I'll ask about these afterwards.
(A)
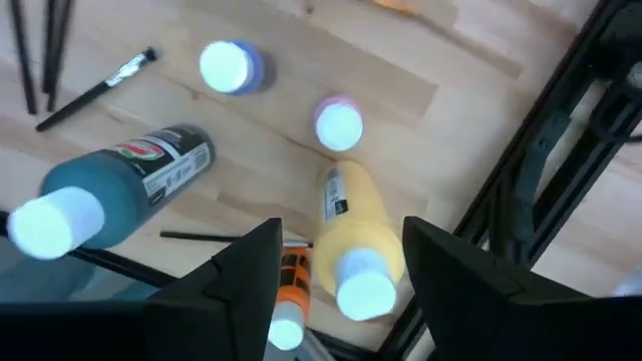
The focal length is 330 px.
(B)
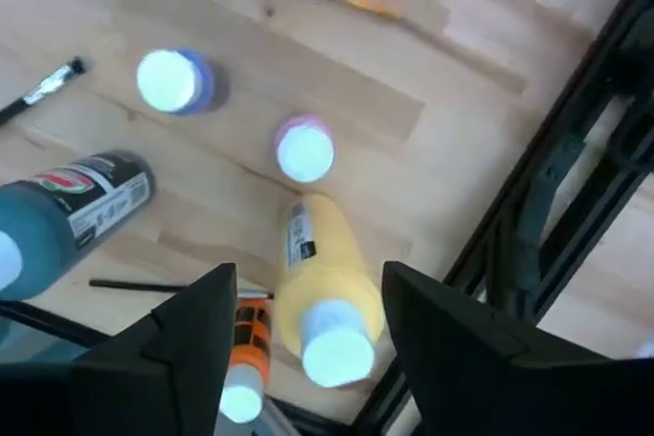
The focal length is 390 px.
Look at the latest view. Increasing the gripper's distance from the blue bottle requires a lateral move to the right.
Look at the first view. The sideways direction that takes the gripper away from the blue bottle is right.
